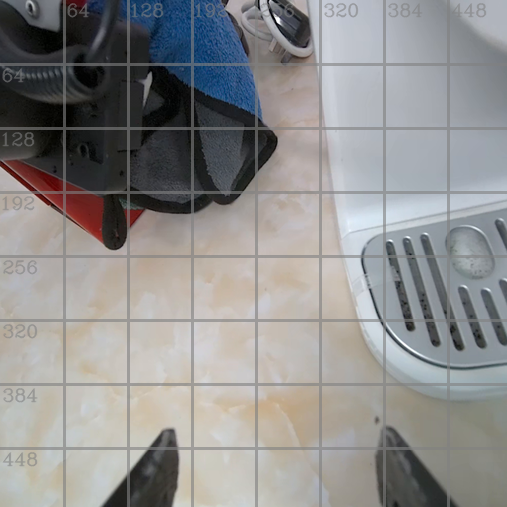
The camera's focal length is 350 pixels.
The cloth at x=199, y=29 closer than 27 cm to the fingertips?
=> Yes.
